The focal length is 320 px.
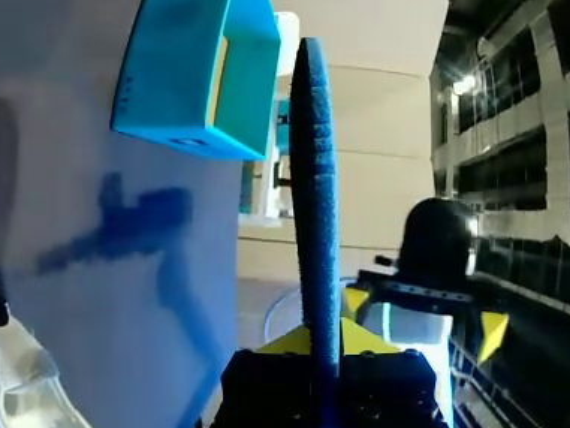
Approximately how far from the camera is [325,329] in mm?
77

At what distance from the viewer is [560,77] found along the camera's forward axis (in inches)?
110.38

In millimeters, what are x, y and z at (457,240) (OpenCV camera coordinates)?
(156, 26, 258)

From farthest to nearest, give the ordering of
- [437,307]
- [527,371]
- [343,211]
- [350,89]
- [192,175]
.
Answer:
[527,371]
[350,89]
[343,211]
[192,175]
[437,307]

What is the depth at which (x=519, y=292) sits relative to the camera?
375.2 centimetres

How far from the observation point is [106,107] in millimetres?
339

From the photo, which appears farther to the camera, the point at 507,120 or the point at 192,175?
the point at 507,120

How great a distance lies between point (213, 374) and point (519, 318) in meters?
4.847

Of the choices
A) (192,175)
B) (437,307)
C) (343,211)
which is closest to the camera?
(437,307)

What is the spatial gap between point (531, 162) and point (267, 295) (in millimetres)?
4375

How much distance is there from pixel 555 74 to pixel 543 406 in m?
4.781

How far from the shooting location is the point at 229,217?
93.2cm

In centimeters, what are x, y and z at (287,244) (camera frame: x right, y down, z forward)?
(2.0, 22.2, 229.5)

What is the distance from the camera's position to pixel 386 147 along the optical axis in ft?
8.050

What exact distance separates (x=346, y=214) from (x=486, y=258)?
4017 mm

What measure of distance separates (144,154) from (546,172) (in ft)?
15.802

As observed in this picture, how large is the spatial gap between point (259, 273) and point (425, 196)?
4.615 ft

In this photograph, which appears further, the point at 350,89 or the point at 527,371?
the point at 527,371

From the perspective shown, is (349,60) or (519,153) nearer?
(349,60)

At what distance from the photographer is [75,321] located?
30.5cm

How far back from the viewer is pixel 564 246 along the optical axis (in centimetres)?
295.2

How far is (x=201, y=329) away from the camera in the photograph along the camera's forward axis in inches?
29.22

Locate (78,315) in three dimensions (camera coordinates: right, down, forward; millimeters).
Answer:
(-255, 123, 311)
